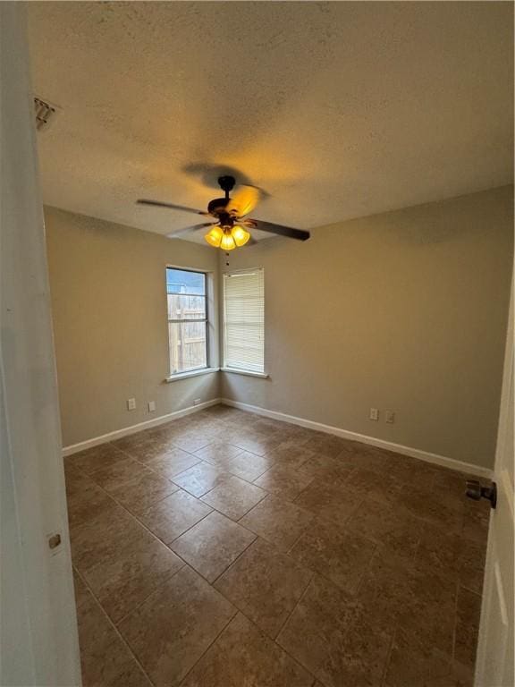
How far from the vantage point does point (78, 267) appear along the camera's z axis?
2.63m

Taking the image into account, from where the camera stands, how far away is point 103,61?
107 cm

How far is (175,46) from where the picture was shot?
1020 millimetres

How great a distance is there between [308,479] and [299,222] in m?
2.58

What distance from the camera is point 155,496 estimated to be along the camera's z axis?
81.0 inches

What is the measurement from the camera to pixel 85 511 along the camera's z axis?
190 cm

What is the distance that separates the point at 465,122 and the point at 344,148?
612 mm

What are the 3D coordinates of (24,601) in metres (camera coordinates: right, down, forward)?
(-0.39, 0.43, 0.44)

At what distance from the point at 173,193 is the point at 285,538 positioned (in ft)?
8.91

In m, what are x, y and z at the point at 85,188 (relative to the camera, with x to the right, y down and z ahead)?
(-1.39, -1.25, 2.11)

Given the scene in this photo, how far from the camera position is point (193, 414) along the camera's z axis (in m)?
3.73

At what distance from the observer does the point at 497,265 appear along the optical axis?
83.4 inches

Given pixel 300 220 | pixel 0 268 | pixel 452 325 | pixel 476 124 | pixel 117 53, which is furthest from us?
pixel 300 220

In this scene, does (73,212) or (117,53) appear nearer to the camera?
(117,53)

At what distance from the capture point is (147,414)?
329 centimetres

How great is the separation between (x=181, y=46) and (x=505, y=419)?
169cm

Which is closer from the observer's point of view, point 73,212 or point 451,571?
point 451,571

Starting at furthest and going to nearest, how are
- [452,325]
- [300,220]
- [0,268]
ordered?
[300,220]
[452,325]
[0,268]

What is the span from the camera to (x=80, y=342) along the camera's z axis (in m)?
2.70

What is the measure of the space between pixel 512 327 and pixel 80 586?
7.11ft

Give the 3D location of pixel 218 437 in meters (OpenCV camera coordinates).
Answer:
(-0.45, 1.10, 3.04)

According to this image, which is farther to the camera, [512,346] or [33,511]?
[512,346]

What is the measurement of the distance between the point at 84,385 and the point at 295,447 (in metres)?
2.33
